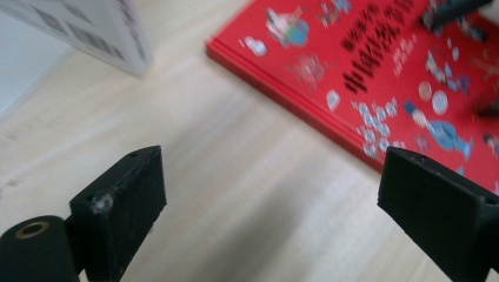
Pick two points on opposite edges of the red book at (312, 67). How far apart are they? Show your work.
Actual span: about 19.1 cm
Edges: (207, 47), (482, 101)
Apparent span = sqrt((482 - 207)^2 + (101 - 47)^2) = 280 px
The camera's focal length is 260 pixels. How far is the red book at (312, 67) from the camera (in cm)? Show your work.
Distance from the camera = focal length * actual span / apparent span = 260 * 19.1 / 280 = 17.7 cm
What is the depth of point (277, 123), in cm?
15.7
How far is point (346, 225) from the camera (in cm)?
14.1
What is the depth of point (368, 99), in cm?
16.2
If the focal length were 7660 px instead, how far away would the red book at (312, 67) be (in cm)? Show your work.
Distance from the camera = focal length * actual span / apparent span = 7660 * 19.1 / 280 = 522.5 cm
